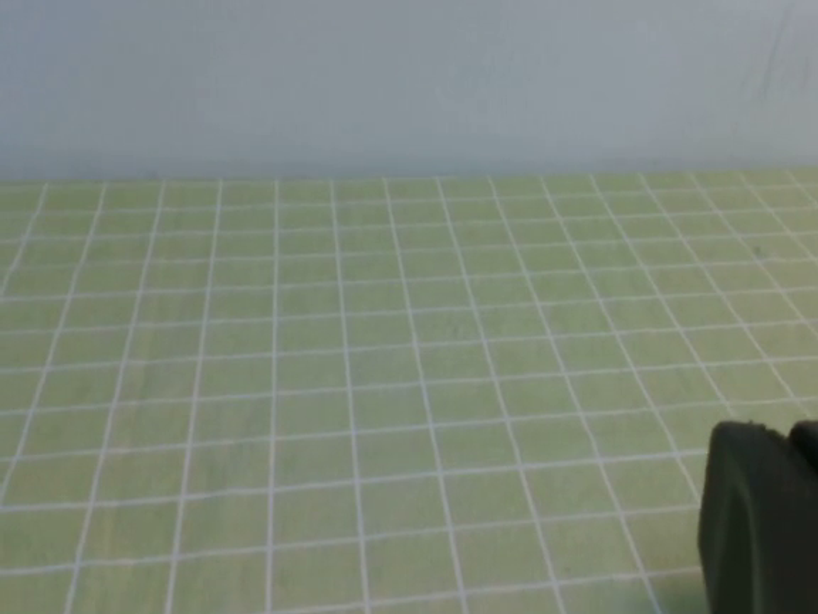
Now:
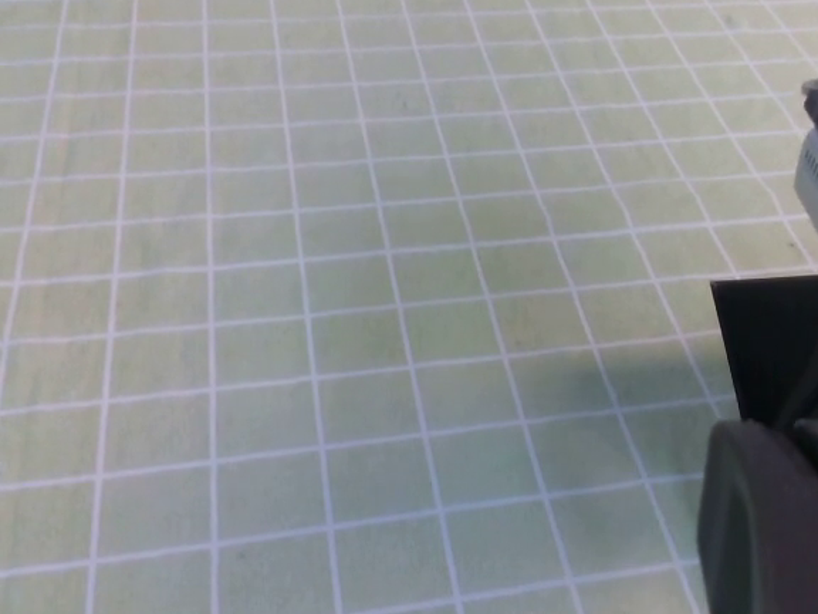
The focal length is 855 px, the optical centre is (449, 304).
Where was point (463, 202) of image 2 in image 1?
[511, 424]
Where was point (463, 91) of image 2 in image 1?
[510, 317]
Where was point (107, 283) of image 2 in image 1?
[174, 505]
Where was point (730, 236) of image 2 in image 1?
hidden
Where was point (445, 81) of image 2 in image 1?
[492, 308]
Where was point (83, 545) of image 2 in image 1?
out of view
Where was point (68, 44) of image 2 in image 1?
[153, 277]
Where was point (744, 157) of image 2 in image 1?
[782, 381]
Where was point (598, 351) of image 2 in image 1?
[649, 580]
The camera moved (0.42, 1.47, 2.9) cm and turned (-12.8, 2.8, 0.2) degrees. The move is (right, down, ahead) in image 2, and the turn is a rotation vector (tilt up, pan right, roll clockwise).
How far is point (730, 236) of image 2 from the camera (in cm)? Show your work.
In image 1: hidden, so can't triangulate
Depth ≈ 50.2 cm
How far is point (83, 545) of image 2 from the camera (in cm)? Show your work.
In image 1: out of view, so can't triangulate
Depth ≈ 35.7 cm
